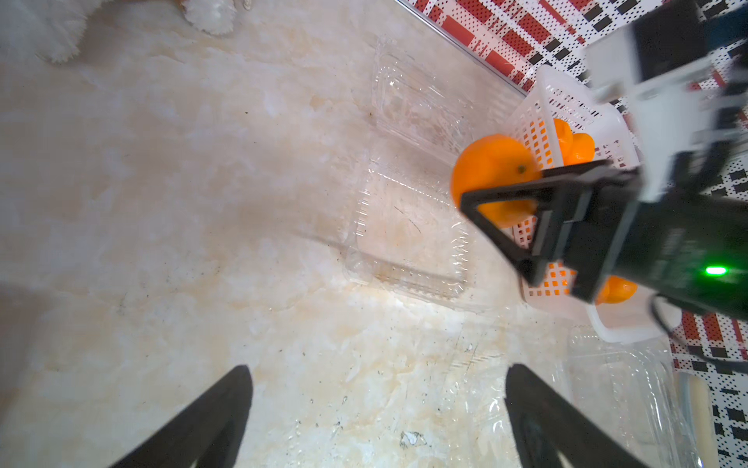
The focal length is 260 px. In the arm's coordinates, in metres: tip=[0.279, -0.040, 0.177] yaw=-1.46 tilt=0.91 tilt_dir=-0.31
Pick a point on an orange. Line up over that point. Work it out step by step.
Orange: at (494, 163)
Where the gripper would land: (293, 350)
Gap right in the image ~ 0.113 m
Gap up in the image ~ 0.130 m
Image right, in the arm's axes = (cos(yaw), sin(yaw)) = (cos(-1.46), sin(-1.46)) = (0.111, -0.994)
Image up, in the arm's axes = (-sin(yaw), cos(yaw)) = (0.994, 0.111)
Move = gap right * image right + gap up * image up = 0.113 * (0.111, -0.994) + 0.130 * (0.994, 0.111) = (0.142, -0.098) m
Goal = tip + move = (0.279, -0.040) + (0.142, -0.098) = (0.421, -0.138) m
Distance to move = sqrt(0.142**2 + (-0.098)**2) = 0.173 m
Lined up to begin with (within 0.02 m)? 0.173 >= 0.02, so no
